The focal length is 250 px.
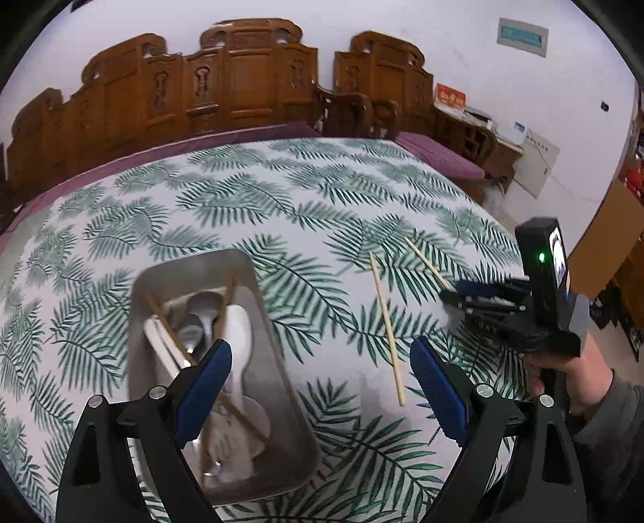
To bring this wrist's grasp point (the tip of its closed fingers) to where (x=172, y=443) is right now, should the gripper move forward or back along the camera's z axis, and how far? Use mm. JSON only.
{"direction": "back", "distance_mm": 82}

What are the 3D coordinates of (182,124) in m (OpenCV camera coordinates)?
(-0.681, -0.732, 0.912)

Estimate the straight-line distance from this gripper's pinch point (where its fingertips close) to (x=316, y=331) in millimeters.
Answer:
108

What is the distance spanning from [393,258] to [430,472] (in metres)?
0.257

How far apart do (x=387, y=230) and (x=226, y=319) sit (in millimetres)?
261

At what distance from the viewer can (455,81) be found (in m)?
1.184

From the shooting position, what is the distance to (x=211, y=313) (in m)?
0.219

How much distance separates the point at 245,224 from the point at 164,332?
19.7 centimetres

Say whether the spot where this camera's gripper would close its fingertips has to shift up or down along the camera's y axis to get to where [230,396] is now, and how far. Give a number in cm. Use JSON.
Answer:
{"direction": "down", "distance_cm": 6.1}

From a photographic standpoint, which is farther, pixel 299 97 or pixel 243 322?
pixel 299 97

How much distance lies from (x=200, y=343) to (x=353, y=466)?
6.40 inches

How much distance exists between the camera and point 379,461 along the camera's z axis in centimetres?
15.4

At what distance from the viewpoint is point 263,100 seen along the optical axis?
0.997 metres

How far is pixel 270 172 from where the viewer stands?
458 millimetres

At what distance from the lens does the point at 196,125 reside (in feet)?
3.091

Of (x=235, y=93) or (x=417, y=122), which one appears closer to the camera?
(x=235, y=93)

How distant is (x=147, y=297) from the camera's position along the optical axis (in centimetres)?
20.1

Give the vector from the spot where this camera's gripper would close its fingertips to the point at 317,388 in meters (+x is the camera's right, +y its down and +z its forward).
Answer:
(-0.003, 0.064, 0.066)

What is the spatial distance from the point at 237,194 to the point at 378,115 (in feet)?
2.473

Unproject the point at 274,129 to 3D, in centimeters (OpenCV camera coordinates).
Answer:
(-22.9, -70.0, 104.0)

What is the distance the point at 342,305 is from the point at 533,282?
190 mm

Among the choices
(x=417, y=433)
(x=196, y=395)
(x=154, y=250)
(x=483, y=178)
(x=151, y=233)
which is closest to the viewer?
(x=196, y=395)

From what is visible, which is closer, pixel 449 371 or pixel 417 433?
pixel 449 371

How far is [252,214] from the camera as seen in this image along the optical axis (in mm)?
352

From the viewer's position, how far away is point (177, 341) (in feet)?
0.592

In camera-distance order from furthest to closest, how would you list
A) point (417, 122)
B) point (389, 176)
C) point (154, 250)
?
point (417, 122) > point (389, 176) > point (154, 250)

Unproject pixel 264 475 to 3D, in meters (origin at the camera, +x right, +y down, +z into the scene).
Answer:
(-0.044, 0.155, 0.140)
